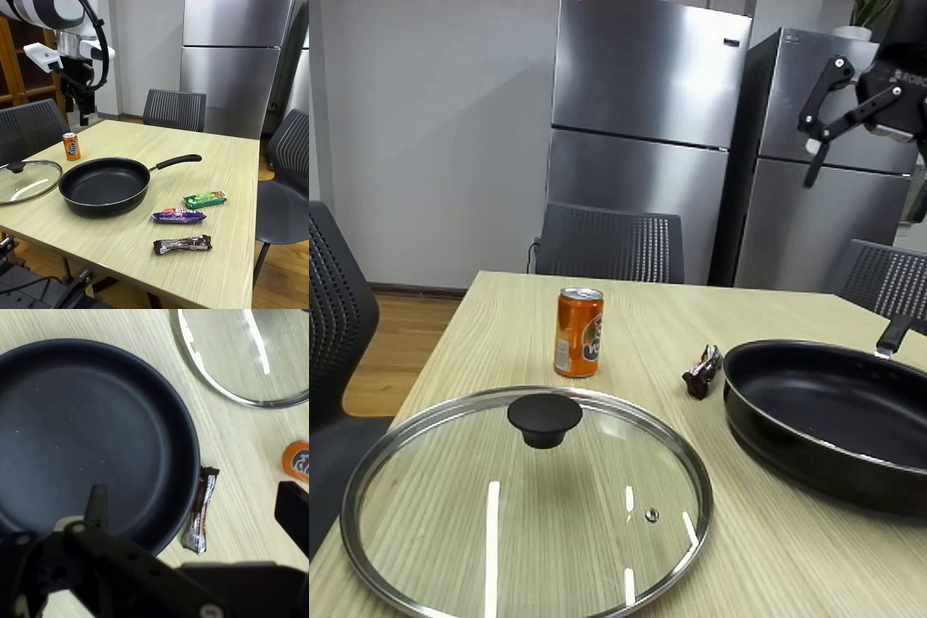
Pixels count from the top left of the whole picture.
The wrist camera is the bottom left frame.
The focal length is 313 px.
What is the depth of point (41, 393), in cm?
36.2
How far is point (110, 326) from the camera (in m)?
0.361
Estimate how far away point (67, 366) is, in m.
0.354
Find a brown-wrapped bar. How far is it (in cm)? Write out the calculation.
Position in the image: (200, 515)
Edges: (192, 550), (206, 466)
Size in pixels = √((206 - 192)² + (550 - 466)²) = 85 px
Actual size ≈ 11.8 cm
Distance = focal length × actual size / size in pixels = 313 × 11.8 / 85 = 43.5 cm
